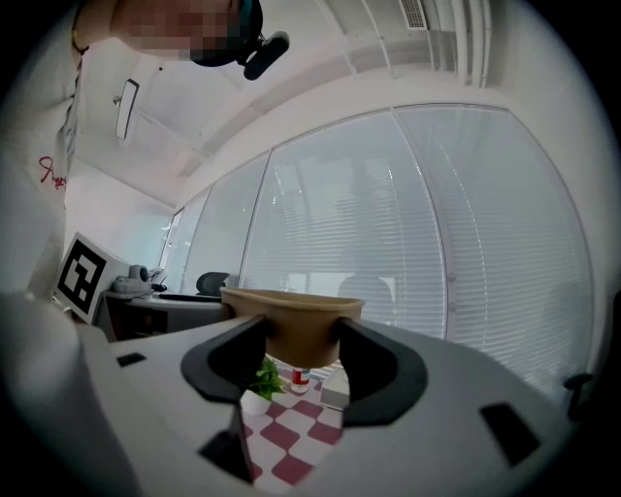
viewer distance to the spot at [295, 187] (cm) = 93
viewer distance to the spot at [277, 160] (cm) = 115
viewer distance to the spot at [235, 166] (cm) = 155
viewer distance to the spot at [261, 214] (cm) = 102
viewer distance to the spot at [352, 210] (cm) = 69
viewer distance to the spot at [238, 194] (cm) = 128
